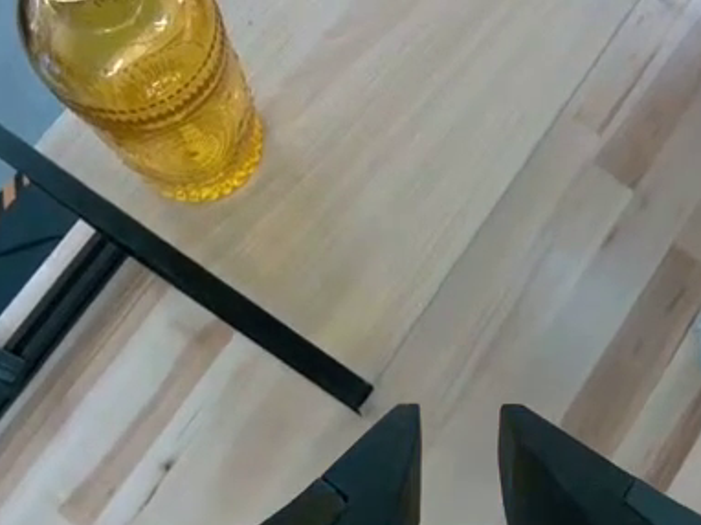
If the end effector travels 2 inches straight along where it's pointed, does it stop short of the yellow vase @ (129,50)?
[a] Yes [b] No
a
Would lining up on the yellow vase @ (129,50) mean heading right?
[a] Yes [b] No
b
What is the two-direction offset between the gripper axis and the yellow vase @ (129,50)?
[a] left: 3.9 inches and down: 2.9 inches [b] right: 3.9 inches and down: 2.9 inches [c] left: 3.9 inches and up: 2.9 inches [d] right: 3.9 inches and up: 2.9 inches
c
